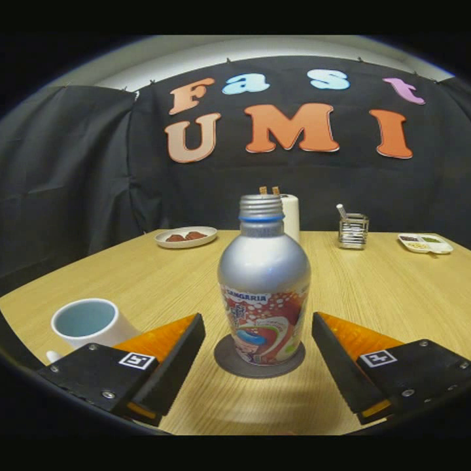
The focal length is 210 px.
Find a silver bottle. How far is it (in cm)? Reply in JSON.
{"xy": [263, 282], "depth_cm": 14.2}
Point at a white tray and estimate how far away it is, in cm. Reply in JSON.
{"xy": [426, 244], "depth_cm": 48.5}
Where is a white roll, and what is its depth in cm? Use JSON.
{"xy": [290, 216], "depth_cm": 54.8}
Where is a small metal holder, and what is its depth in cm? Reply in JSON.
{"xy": [352, 231], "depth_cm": 54.1}
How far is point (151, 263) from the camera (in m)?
0.494
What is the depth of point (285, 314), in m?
0.155
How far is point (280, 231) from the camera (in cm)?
15.4
